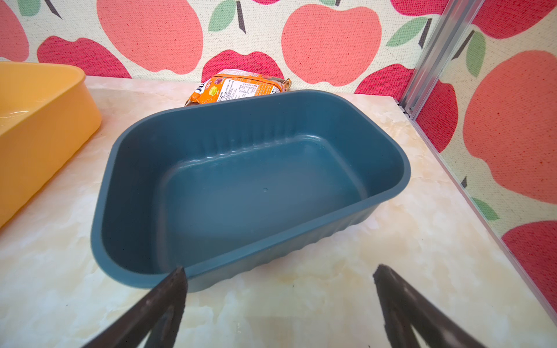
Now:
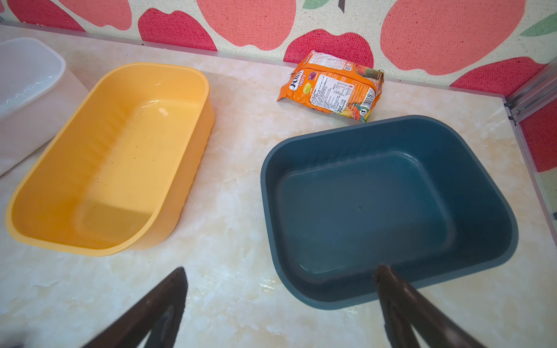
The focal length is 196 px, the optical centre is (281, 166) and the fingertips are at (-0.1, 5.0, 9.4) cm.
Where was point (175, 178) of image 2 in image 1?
out of view
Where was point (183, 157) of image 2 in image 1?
[3, 140]
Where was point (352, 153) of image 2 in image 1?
[256, 138]
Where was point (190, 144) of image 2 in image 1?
[25, 130]
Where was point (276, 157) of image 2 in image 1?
[149, 131]
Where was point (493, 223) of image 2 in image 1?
[391, 166]
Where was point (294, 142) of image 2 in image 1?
[173, 114]
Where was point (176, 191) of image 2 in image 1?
out of view
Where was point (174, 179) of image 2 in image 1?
out of view
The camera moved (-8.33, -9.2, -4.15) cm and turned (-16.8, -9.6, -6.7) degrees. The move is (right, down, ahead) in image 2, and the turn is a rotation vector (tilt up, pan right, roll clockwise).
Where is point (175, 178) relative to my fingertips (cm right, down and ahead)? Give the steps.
Same point in image 1: out of view, so can't triangulate
Estimated depth: about 21.5 cm
Right of the camera = (x - centre x) * depth / focal length = (175 - 281) * 21.5 / 196 = -11.6 cm
Down from the camera = (y - centre y) * depth / focal length = (178 - 166) * 21.5 / 196 = 1.3 cm
Offset = (right, down, depth) - fingertips = (-11.6, 1.3, 21.5) - (-0.1, 5.0, 9.4) = (-11.5, -3.7, 12.1) cm
Between the fingers? no
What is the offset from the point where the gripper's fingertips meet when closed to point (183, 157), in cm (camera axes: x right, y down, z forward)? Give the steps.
Same point in image 1: (3, 140)
Lens distortion: small
Without the rotation = (3, 140) rotated by (16.8, 9.6, 6.7) degrees = (70, 60)
Disparity in x = 70 - 183 = -113 px
Pixels from centre = 70 - 281 = -211 px
Depth = (focal length * move right - pixels from centre * move ahead) / disparity = (196 * (-8.33) - (-211) * (-4.15)) / (-113) = (-1632.68 - 875.65) / (-113) = -2508.33 / (-113) = 22.2 cm
Right of the camera = (x - centre x) * depth / focal length = (183 - 281) * 22.2 / 196 = -11.1 cm
Down from the camera = (y - centre y) * depth / focal length = (157 - 166) * 22.2 / 196 = -1.0 cm
Offset = (right, down, depth) - fingertips = (-11.1, -1.0, 22.2) - (-0.1, 5.0, 9.4) = (-11.0, -6.0, 12.8) cm
Between the fingers? no
